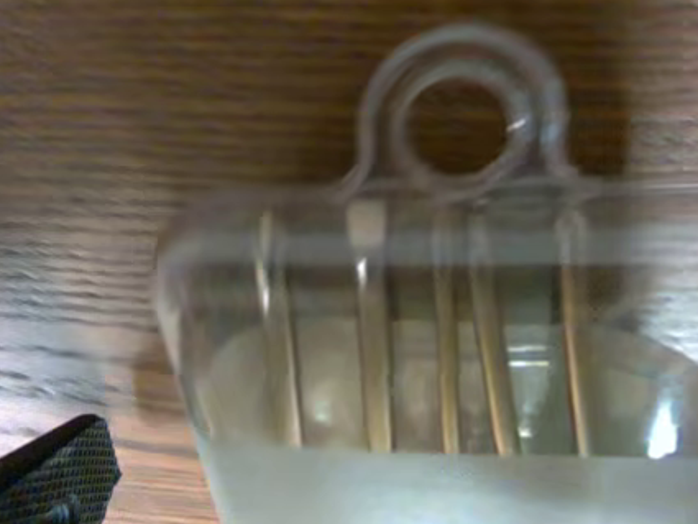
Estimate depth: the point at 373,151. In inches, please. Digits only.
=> 3.1
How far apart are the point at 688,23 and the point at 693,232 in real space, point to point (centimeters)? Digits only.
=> 3.0
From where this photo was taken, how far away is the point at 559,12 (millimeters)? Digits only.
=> 70
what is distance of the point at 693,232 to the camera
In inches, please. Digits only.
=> 3.1
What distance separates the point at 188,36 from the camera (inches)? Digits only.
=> 3.0
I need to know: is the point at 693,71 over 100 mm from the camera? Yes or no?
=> No
